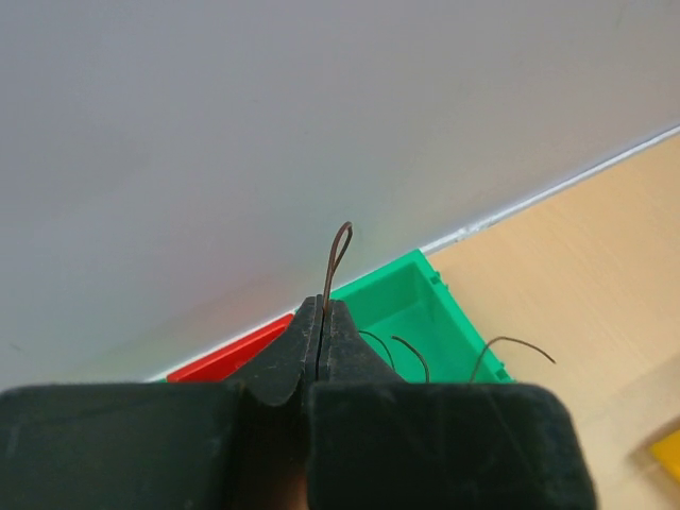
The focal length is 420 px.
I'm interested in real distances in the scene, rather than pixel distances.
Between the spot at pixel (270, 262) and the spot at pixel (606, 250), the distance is 32.3 centimeters.
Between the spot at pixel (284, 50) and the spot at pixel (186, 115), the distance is 6.7 centimeters.
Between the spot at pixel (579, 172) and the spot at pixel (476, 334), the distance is 25.9 centimeters.
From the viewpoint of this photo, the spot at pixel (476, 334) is 30.9 centimeters away.
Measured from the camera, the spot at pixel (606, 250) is 40.1 centimeters away.
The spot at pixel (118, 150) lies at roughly 23.8 centimeters from the camera.
